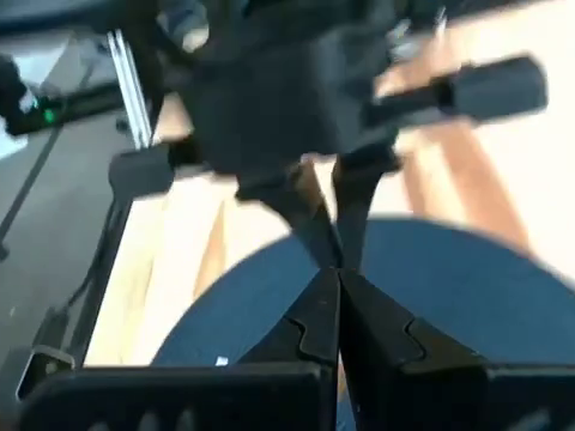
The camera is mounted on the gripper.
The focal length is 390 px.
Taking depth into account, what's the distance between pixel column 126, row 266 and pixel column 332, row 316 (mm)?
386
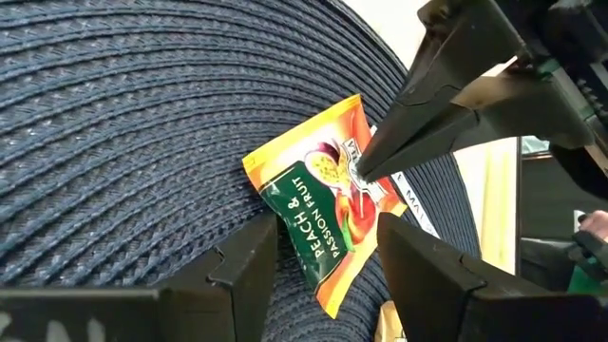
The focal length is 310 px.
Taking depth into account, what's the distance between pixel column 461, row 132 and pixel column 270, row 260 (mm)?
97
